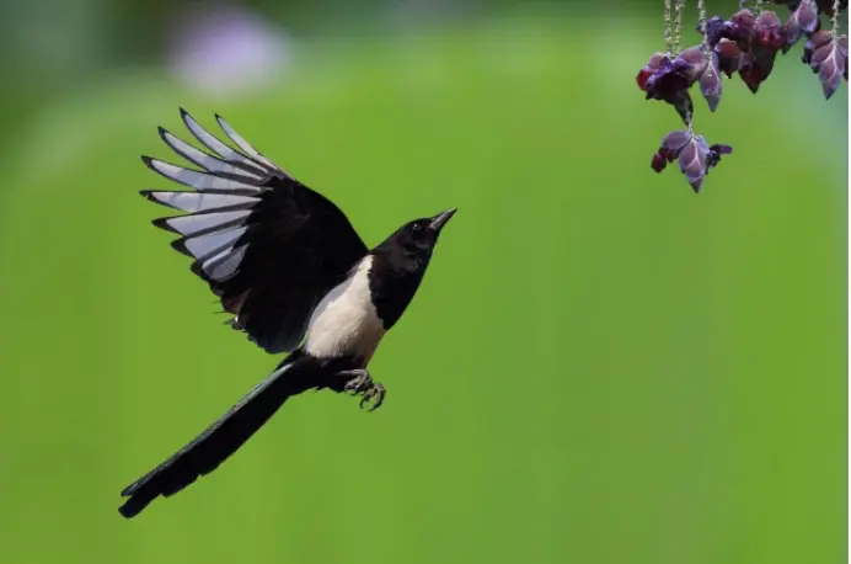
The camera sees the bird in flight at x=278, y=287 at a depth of 1.66 m.
